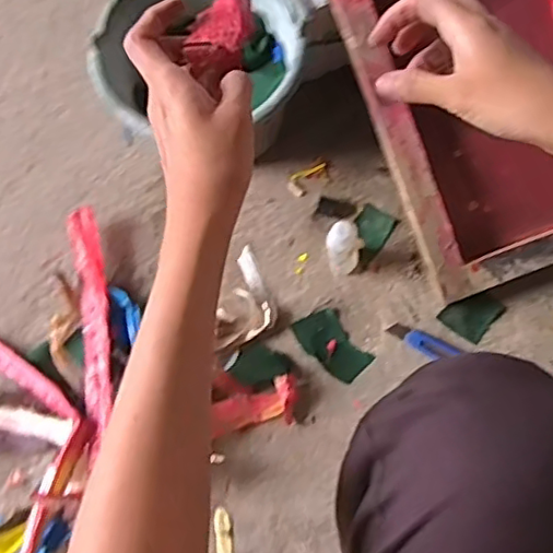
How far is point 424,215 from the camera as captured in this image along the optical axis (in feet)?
2.345

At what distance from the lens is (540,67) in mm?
307

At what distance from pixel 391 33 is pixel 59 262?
58.6cm

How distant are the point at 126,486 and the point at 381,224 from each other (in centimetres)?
56.3

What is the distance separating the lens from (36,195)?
33.81 inches

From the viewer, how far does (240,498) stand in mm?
705

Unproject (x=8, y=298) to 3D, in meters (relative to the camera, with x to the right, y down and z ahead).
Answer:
(-0.313, 0.025, 0.814)

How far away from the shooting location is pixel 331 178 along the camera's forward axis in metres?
0.831

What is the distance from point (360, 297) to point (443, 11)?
47.0 centimetres

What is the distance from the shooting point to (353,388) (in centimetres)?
73.2

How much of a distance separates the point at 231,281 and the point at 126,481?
0.517 meters

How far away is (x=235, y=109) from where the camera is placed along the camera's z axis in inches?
13.90

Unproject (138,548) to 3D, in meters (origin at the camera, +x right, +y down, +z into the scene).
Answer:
(-0.055, 0.113, 0.283)

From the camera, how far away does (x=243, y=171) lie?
35.7 cm

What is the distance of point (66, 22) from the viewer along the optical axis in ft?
3.138

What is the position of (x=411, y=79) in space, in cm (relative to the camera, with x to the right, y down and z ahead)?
(7.6, -10.9, 34.6)
